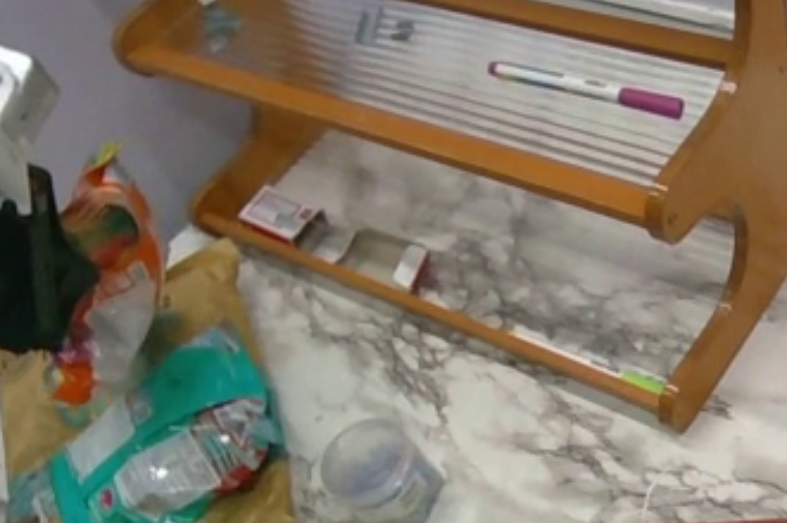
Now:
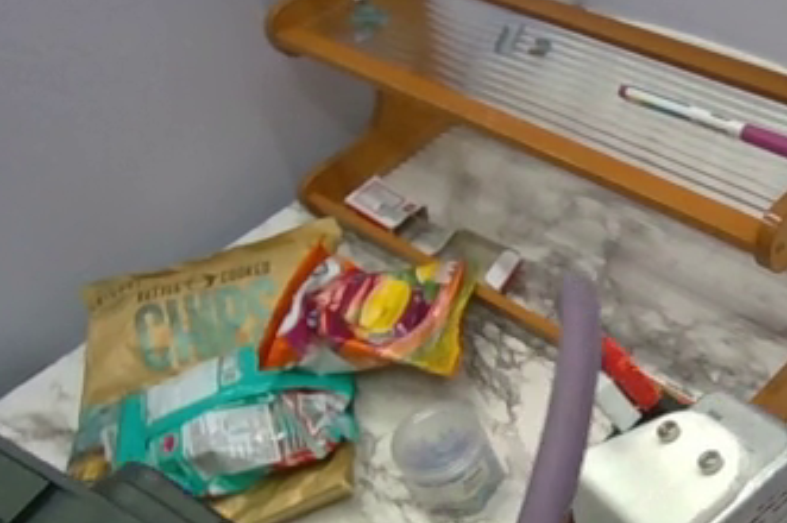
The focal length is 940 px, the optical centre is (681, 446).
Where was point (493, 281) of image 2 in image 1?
[402, 280]
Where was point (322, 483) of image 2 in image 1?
[266, 521]
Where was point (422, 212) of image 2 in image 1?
[320, 216]
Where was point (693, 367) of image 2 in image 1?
[616, 338]
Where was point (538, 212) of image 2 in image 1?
[440, 197]
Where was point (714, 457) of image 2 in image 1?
moved
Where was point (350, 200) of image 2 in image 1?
[244, 216]
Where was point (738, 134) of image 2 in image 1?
[616, 99]
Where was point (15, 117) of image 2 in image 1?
out of view
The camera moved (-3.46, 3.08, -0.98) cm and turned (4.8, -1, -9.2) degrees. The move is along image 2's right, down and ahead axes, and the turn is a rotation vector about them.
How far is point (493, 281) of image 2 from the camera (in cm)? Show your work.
Match in image 1: (402, 280)
Lens distortion: small
Without the rotation = (402, 280) rotated by (-4.8, 1, 9.2) degrees = (446, 320)
Shift in x = 446 - 493 = -47 px
Pixels from centre = 446 - 681 = -235 px
Depth = (focal length × move right - pixels from centre × move ahead) / shift = (940 × (-3.46) - (-235) × (-0.98)) / (-47) = (-3252.4 - 230.3) / (-47) = -3482.7 / (-47) = 74.1 cm
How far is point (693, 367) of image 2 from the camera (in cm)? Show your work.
Match in image 1: (616, 338)
Lens distortion: small
Without the rotation = (616, 338) rotated by (-4.8, 1, 9.2) degrees = (644, 409)
Shift in x = 644 - 693 = -49 px
Pixels from centre = 644 - 681 = -37 px
Depth = (focal length × move right - pixels from centre × move ahead) / shift = (940 × (-3.46) - (-37) × (-0.98)) / (-49) = (-3252.4 - 36.26) / (-49) = -3288.66 / (-49) = 67.1 cm
